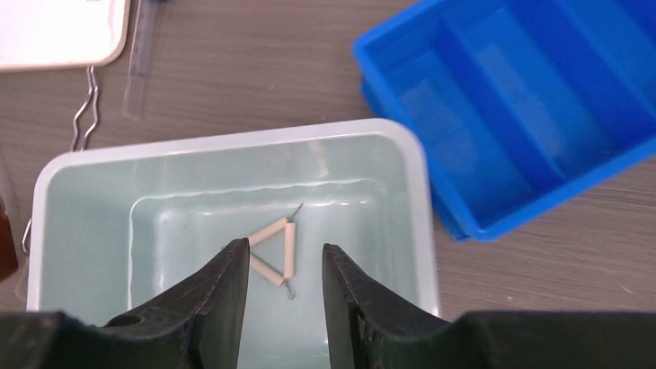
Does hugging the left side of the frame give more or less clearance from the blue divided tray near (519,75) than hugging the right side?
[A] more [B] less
[A] more

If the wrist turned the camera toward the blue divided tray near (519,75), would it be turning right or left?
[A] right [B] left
[A] right

